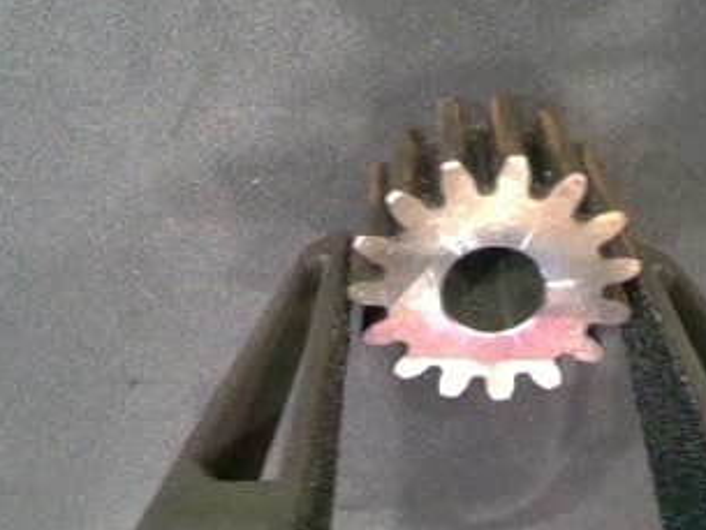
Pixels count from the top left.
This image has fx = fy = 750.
I'd like the distance from the camera to the smaller grey-silver spur gear at (491, 288).
A) 2.7 centimetres
B) 11.2 centimetres
C) 1.3 centimetres
D) 5.5 centimetres
B)
Give me the range from the camera to the spot at pixel (364, 190).
A) 12.5 centimetres
B) 48.3 centimetres
C) 24.6 centimetres
D) 6.4 centimetres
A)
What's the range from the camera to the spot at pixel (591, 98)?
A) 11.4 centimetres
B) 5.4 centimetres
A)
Given 6 centimetres, is the spot at pixel (565, 364) nearer the camera than that?
A) Yes
B) No
B)
distance from the smaller grey-silver spur gear at (491, 288) to the spot at pixel (591, 98)?
A) 5.8 centimetres
B) 3.4 centimetres
C) 17.4 centimetres
D) 10.1 centimetres
B)
What's the camera's distance to the spot at pixel (54, 364)?
A) 7.0 centimetres
B) 15.1 centimetres
B)
closest to cam between the spot at pixel (86, 519) and the spot at pixel (445, 357)?
A) the spot at pixel (86, 519)
B) the spot at pixel (445, 357)
B)
What is the true 3D distance from the spot at pixel (565, 364) to the spot at pixel (86, 519)?
A) 6.5 centimetres
B) 11.3 centimetres
B)
